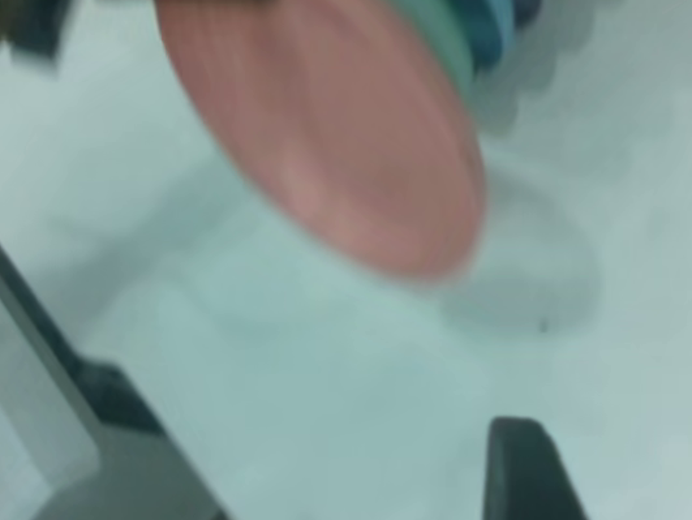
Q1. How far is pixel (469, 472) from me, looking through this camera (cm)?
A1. 48.0 cm.

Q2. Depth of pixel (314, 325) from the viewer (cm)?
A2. 56.6 cm.

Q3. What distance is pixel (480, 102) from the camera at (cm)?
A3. 56.5 cm.

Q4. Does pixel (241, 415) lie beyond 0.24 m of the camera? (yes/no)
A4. Yes.

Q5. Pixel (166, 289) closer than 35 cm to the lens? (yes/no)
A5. No.

